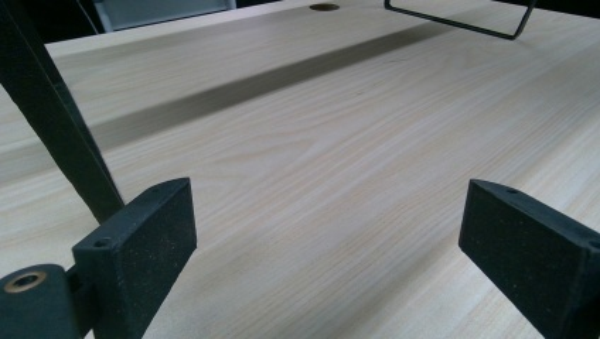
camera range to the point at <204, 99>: 23.2 centimetres.
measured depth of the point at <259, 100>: 23.2 centimetres.
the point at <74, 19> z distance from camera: 167.6 centimetres.
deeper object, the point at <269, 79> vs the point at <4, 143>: The point at <269, 79>.
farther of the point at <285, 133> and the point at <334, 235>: The point at <285, 133>.
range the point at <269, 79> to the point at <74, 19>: 201.4 centimetres.
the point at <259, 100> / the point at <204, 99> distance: 4.2 centimetres.
